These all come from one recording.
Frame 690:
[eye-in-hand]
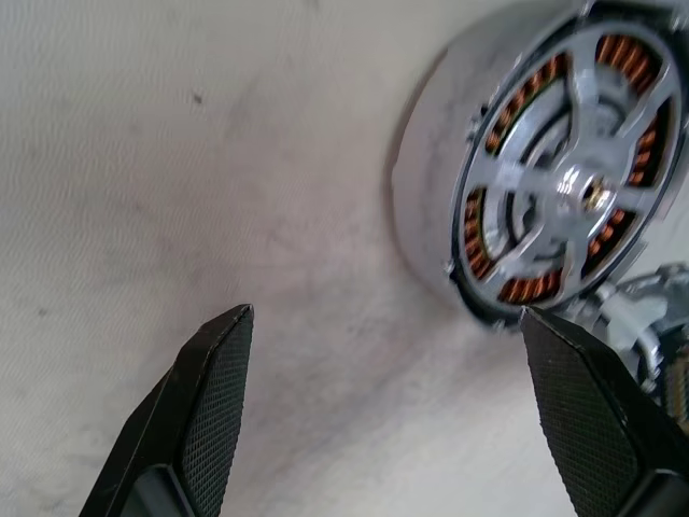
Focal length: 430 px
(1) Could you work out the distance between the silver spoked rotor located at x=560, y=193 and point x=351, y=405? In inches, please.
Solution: 4.1 inches.
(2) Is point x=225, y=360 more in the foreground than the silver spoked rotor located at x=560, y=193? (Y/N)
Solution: Y.
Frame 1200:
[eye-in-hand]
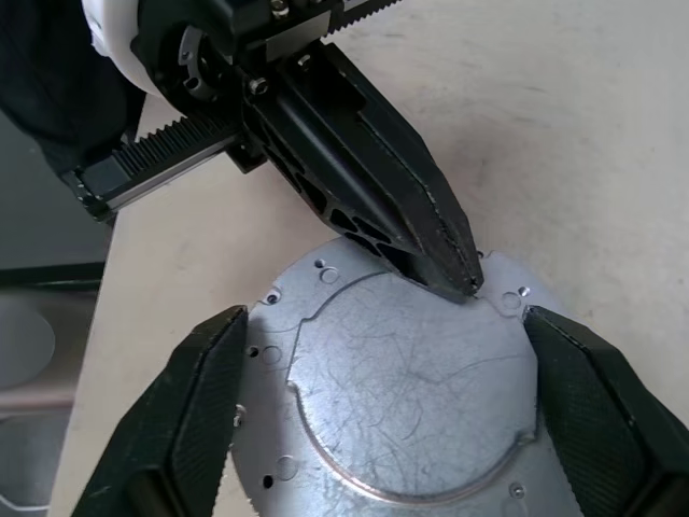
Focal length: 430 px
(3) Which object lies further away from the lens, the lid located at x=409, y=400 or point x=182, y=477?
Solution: The lid located at x=409, y=400.
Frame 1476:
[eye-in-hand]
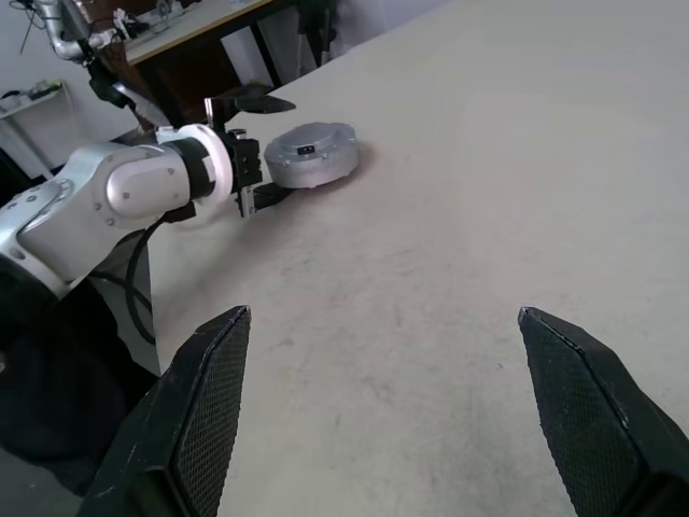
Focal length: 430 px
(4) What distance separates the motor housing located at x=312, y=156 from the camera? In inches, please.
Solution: 14.7 inches.
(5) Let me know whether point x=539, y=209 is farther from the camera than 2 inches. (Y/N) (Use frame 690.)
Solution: Y.
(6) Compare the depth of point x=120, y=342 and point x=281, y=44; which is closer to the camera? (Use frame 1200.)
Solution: Point x=281, y=44.
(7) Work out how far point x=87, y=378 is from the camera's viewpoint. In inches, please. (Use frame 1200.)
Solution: 5.5 inches.
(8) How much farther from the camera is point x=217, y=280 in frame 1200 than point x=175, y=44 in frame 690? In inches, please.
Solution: 2.7 inches.
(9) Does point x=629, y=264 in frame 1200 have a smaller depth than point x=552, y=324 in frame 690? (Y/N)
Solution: N.
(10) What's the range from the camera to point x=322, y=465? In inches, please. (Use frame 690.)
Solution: 6.8 inches.
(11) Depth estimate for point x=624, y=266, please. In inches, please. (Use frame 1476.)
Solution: 9.0 inches.
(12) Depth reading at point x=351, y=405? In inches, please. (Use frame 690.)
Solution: 6.5 inches.
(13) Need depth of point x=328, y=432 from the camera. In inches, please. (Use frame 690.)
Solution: 6.5 inches.
